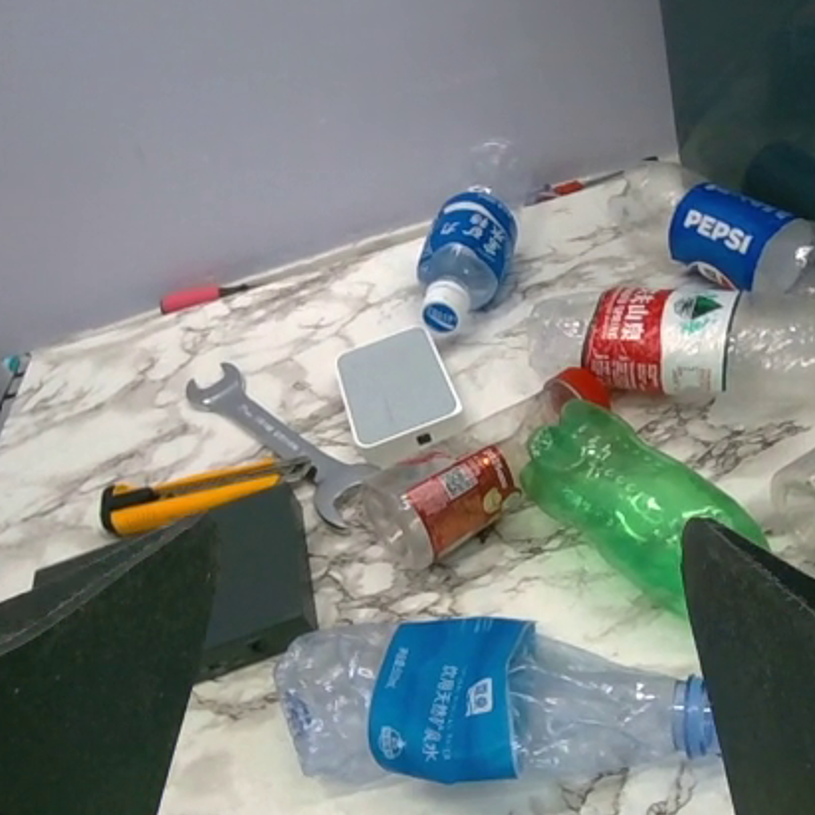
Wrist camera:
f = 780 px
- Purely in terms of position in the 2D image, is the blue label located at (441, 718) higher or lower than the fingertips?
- lower
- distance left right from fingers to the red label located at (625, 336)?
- right by 3.5 in
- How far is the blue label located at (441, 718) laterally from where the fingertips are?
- left by 0.4 in
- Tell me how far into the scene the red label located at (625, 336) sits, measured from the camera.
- ~17.7 in
